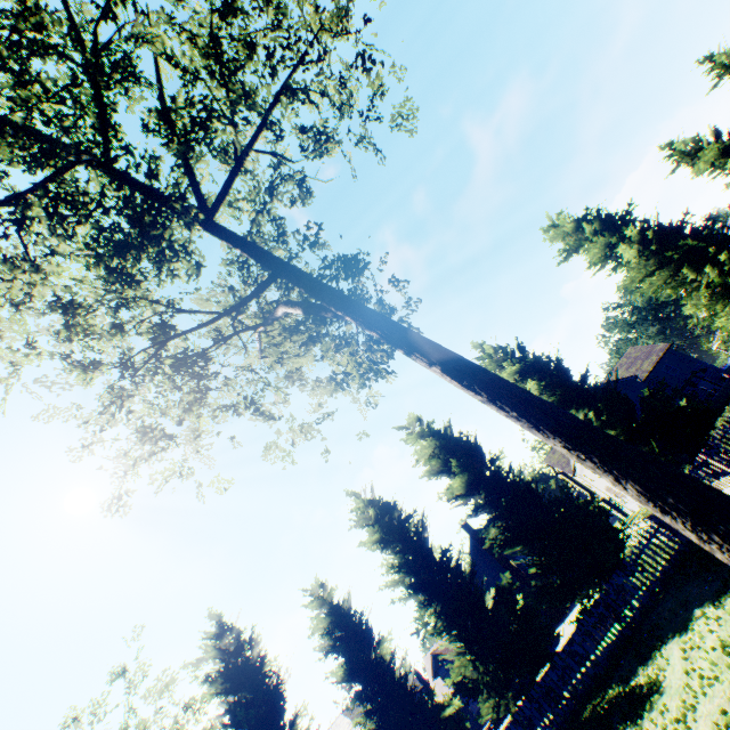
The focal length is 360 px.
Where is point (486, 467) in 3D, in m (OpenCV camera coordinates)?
(6.11, 5.13, 18.36)

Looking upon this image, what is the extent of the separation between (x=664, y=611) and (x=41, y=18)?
23591 millimetres

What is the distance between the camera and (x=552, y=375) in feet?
66.3

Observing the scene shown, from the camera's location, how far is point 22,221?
9.02 m

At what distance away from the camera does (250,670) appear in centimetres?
1750

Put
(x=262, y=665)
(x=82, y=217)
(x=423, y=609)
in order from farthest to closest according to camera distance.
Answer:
(x=262, y=665), (x=423, y=609), (x=82, y=217)

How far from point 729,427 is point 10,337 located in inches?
955

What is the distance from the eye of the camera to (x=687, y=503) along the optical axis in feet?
15.1

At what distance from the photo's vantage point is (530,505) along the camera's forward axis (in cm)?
1639

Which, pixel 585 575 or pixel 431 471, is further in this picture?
pixel 431 471

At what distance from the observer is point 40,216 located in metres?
10.0

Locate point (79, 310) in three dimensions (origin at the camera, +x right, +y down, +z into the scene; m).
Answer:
(-8.38, -1.59, 10.70)

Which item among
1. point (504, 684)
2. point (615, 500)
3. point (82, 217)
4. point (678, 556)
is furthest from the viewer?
point (615, 500)

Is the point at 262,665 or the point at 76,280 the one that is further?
the point at 262,665

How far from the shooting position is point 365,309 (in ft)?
26.9

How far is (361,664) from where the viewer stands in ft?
54.2

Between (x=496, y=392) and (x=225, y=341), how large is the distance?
35.7 ft

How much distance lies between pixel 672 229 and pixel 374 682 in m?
26.5

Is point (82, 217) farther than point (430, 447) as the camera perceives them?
No

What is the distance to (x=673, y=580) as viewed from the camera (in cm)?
1212

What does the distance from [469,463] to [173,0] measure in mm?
19366

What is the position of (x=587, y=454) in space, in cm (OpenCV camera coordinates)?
(331, 133, 541)

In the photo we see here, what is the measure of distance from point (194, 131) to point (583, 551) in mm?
19330
